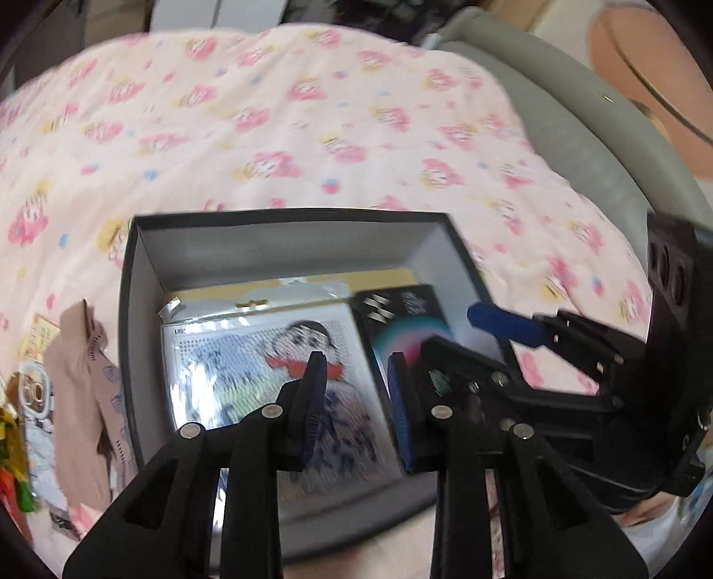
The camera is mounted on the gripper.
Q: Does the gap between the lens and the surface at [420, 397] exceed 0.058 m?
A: yes
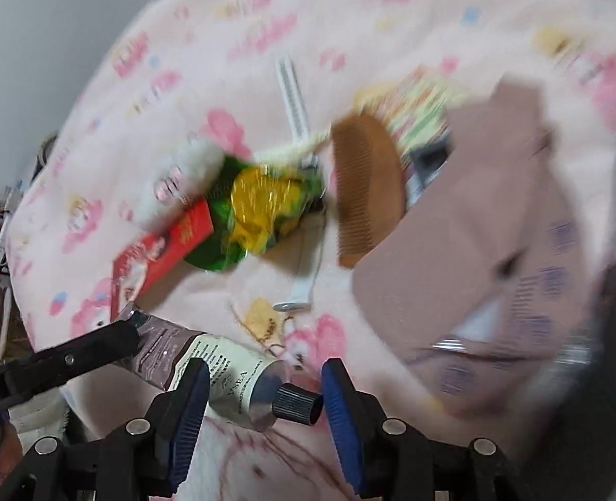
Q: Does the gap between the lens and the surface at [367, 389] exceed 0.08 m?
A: yes
